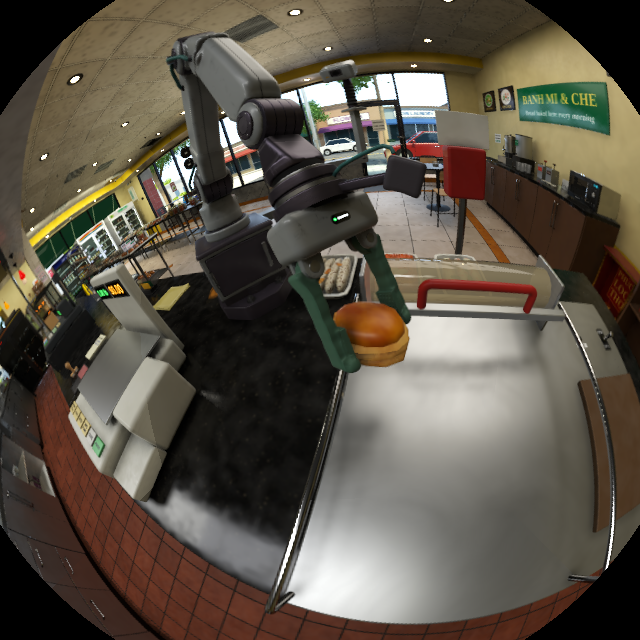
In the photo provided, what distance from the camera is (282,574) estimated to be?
111 mm

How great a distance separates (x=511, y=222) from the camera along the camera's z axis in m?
2.253

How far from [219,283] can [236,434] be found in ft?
1.153

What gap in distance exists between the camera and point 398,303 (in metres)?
0.214

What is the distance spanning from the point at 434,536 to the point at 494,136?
5.891m

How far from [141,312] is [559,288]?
33.99 inches

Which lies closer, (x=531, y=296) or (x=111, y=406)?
(x=531, y=296)

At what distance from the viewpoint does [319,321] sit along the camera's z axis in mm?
180

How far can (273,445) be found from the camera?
0.342 meters

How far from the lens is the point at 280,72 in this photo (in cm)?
278.1

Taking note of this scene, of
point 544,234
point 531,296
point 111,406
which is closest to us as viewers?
point 531,296

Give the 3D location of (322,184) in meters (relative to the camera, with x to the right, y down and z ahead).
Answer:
(0.002, -0.094, 0.139)

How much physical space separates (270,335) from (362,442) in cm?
34.2

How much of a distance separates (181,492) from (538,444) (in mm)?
589

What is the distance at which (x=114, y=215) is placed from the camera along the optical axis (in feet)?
18.831

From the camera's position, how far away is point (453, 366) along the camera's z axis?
30.9cm

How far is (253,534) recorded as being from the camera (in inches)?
9.03

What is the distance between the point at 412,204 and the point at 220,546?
4409 millimetres

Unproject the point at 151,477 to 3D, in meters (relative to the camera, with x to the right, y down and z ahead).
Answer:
(-0.328, 0.306, 0.283)

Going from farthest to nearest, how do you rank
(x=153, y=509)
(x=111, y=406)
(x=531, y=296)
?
1. (x=111, y=406)
2. (x=153, y=509)
3. (x=531, y=296)

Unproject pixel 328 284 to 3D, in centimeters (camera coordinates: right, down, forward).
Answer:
(2.1, -9.0, 57.3)

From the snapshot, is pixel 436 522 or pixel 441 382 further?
pixel 441 382

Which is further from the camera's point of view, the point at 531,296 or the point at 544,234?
the point at 544,234
